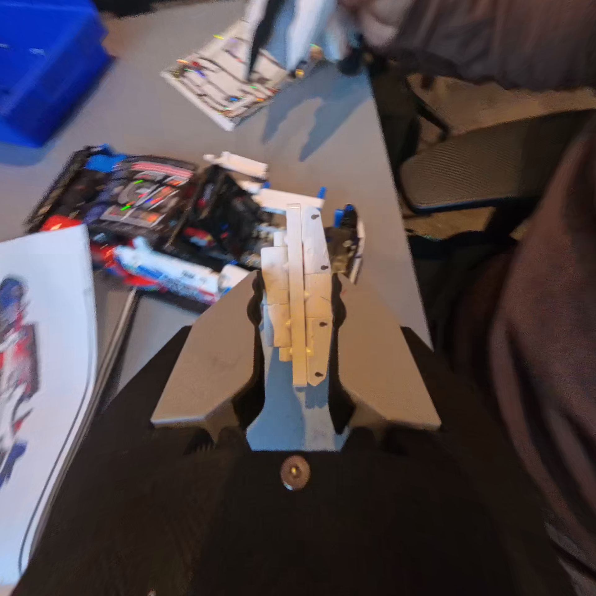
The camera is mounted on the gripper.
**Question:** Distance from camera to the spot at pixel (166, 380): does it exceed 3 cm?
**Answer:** Yes.

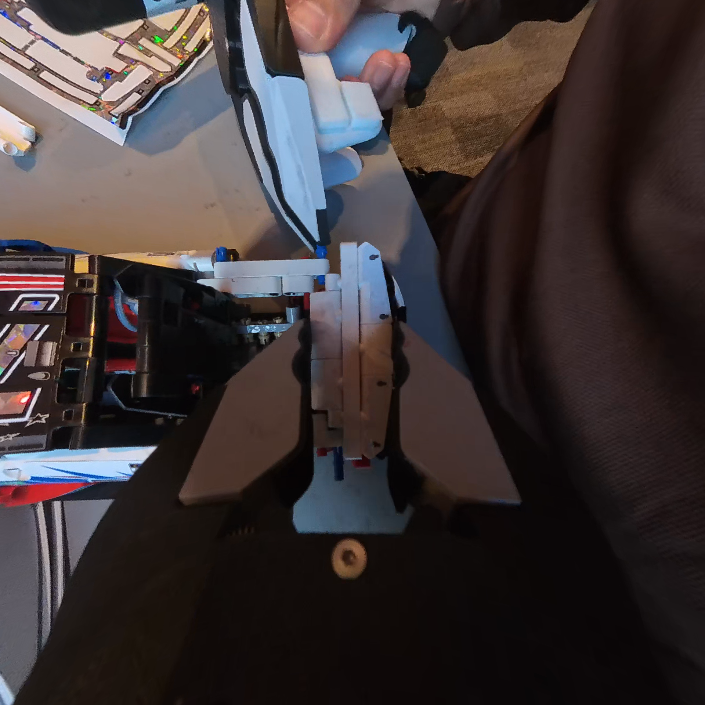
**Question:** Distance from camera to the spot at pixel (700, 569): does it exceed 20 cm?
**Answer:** No.

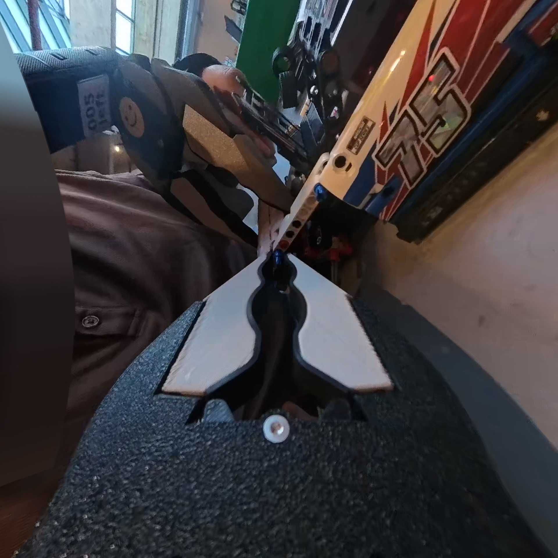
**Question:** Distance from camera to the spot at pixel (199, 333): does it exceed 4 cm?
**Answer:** Yes.

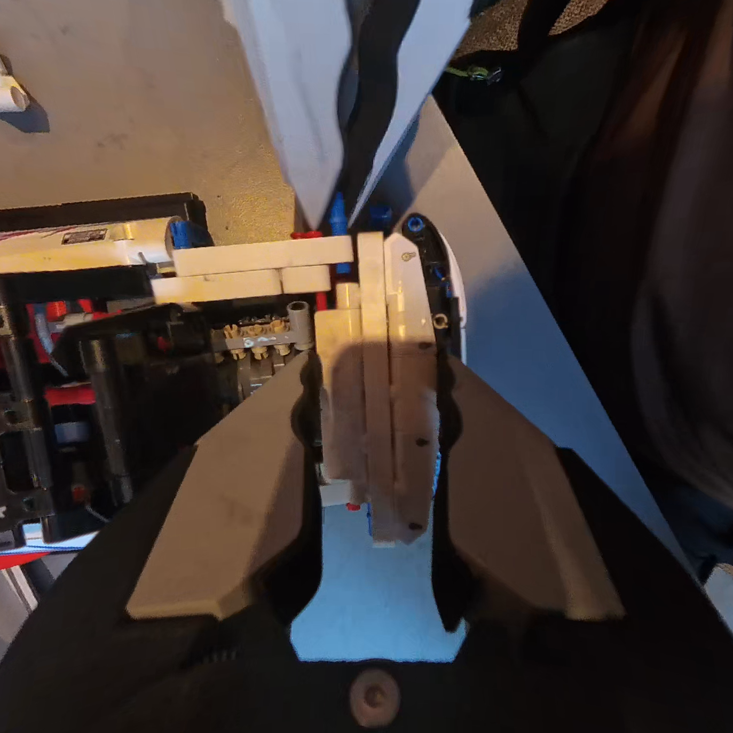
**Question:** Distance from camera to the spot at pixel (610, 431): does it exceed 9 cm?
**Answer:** Yes.

